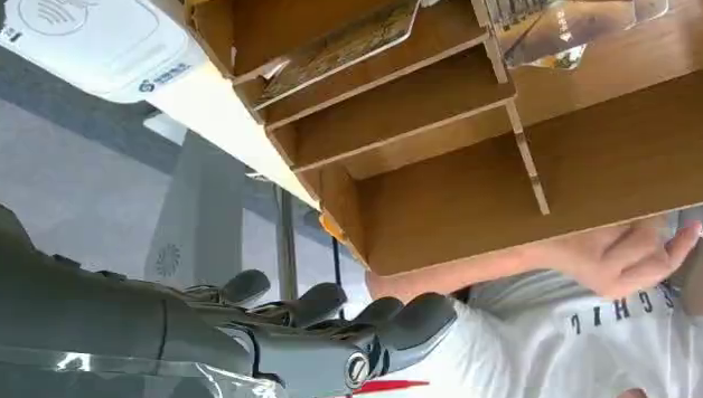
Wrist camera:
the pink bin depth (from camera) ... Not visible.
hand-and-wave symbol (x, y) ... column 55, row 11
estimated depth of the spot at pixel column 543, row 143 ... 278 mm.
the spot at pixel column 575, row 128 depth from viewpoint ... 273 mm.
